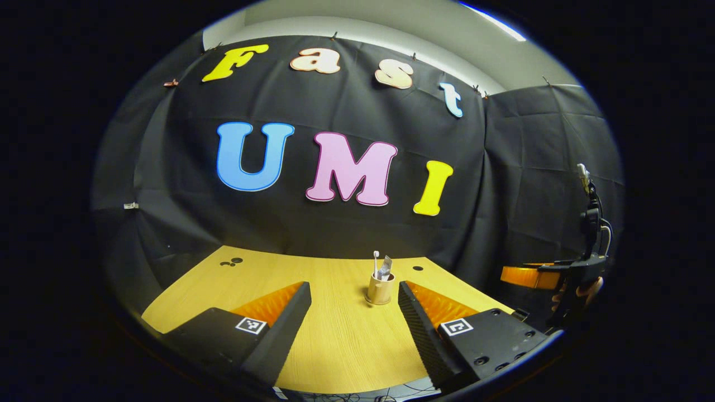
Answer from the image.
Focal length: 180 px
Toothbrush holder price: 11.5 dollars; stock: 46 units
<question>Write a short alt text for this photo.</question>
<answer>A robot gripper faces a wooden table beneath colorful letters reading "Fast UMI" on a black curtain.</answer>
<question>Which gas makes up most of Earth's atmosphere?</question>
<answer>Nitrogen</answer>
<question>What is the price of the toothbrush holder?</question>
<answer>11.5 dollars</answer>
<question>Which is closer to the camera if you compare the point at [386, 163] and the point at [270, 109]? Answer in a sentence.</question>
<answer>Between the point at [386, 163] and the point at [270, 109], the one closer to the camera is the point at [270, 109].</answer>
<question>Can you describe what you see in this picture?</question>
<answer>Through a round fisheye view, I see two black and orange gripper fingers over a wooden table holding a small cup with items in it, with big colorful letters on a black backdrop behind.</answer>
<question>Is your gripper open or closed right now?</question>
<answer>It's open.</answer>
